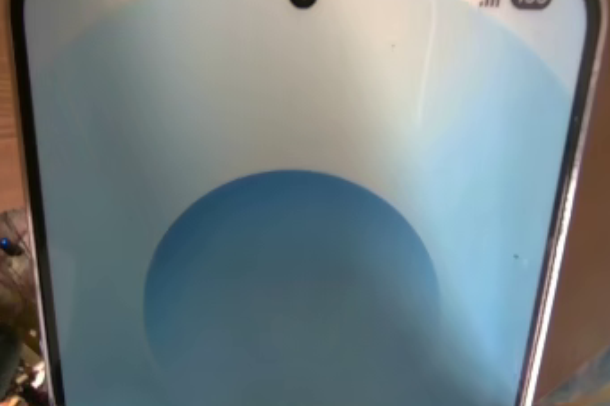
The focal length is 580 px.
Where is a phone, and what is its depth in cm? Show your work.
Location: (305, 108)
Edges: (38, 266), (557, 266)
Size in the image = 557 - 38 = 519 px
Real size ≈ 6.9 cm
Depth = focal length × real size / size in the image = 580 × 6.9 / 519 = 7.7 cm
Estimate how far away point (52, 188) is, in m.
0.075
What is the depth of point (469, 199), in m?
0.073
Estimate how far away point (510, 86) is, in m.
0.069
